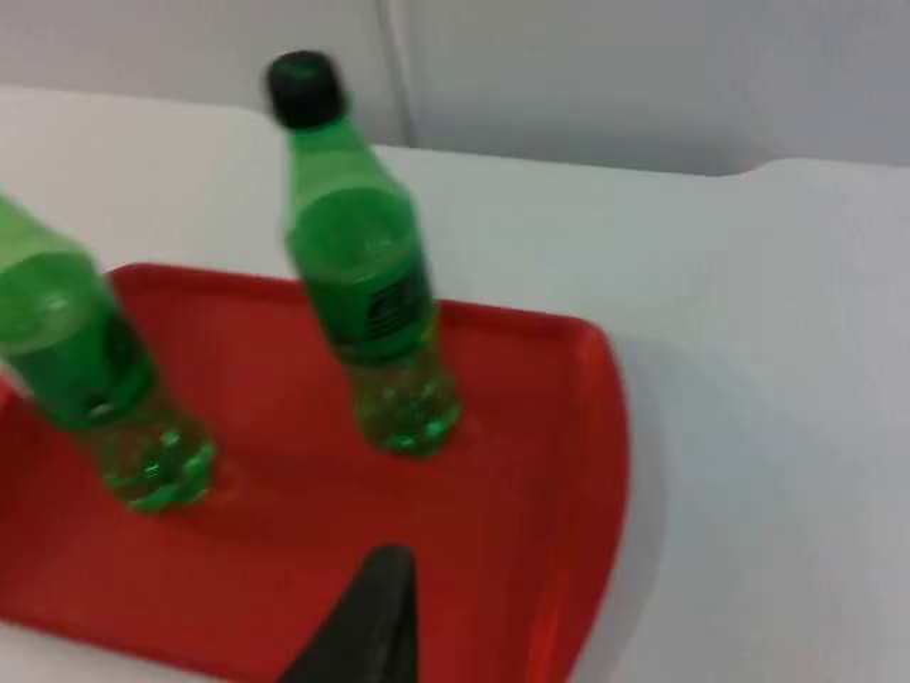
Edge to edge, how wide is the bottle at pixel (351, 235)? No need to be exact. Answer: 6 cm.
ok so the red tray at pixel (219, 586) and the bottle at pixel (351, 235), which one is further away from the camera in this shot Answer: The red tray.
